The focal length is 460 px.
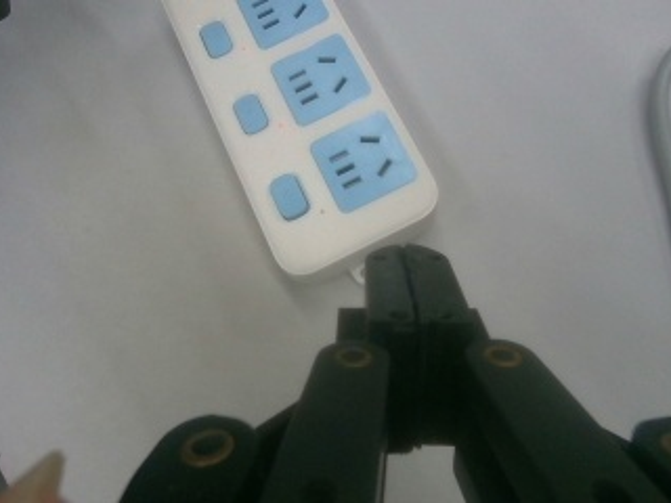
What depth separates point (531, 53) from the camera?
212mm

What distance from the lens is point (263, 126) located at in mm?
193

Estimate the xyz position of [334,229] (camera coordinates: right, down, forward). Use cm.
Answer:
(0.0, -0.9, 17.9)

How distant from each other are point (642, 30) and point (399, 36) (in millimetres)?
115

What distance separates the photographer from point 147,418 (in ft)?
0.669

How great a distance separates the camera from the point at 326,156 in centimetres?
18.6

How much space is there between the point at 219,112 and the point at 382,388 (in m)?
0.166

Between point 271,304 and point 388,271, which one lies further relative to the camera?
point 271,304

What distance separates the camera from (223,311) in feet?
0.685

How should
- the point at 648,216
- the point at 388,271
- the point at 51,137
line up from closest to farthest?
the point at 388,271
the point at 648,216
the point at 51,137

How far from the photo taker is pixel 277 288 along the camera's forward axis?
0.681ft

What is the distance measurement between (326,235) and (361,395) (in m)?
0.119

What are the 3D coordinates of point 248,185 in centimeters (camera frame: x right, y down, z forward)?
(-3.5, -2.7, 18.9)

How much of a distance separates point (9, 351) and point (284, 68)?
0.595ft

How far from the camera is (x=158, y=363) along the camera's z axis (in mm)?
208

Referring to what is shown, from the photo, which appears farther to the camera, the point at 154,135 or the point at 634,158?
the point at 154,135

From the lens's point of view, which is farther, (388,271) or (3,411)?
(3,411)

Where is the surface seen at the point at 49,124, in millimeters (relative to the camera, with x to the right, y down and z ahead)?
(-147, -65, 242)

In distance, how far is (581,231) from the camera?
0.193m

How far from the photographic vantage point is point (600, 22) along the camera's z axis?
0.210m

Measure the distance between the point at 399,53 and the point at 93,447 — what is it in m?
0.230

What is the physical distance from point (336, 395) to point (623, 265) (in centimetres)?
17.5

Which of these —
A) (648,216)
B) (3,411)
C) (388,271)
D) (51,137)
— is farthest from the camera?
(51,137)
